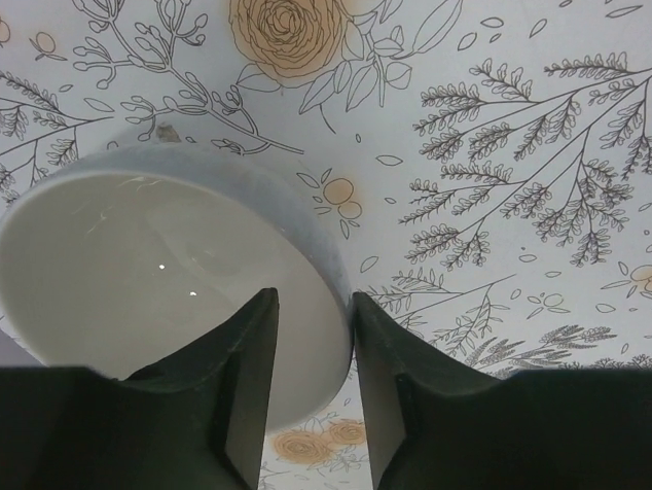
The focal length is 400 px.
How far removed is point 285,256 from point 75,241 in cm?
7.6

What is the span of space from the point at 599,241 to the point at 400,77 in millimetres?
108

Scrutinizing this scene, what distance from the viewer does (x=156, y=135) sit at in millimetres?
160

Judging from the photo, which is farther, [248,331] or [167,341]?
[167,341]

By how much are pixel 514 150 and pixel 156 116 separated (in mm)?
137

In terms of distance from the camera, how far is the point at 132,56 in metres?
0.143

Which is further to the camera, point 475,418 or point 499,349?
point 499,349

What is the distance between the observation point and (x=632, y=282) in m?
0.178

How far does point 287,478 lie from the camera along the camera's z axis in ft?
1.015

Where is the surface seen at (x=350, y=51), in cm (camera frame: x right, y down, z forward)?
(0.8, -6.5, 13.6)

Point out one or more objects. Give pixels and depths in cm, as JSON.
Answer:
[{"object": "white bowl", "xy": [151, 268], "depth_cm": 16.3}]

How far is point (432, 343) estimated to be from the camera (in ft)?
0.692

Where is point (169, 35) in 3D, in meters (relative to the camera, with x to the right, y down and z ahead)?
(-0.054, -0.073, 0.138)

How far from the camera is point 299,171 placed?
0.163 m

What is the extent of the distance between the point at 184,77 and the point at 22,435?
14.2 cm

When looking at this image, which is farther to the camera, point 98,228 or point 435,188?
point 435,188

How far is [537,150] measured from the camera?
15.0cm

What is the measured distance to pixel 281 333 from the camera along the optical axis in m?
0.160
